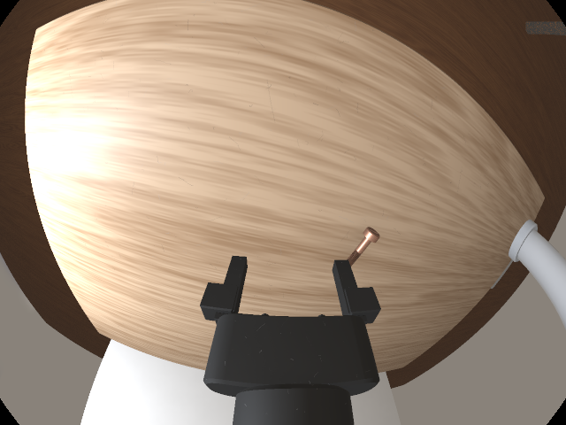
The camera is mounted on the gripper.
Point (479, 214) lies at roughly 18.4 cm from the camera.
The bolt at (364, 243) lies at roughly 17.7 cm from the camera.
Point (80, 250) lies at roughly 18.6 cm from the camera.
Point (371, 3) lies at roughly 48.6 cm from the camera.
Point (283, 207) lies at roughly 16.9 cm from the camera.
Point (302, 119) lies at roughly 13.6 cm from the camera.
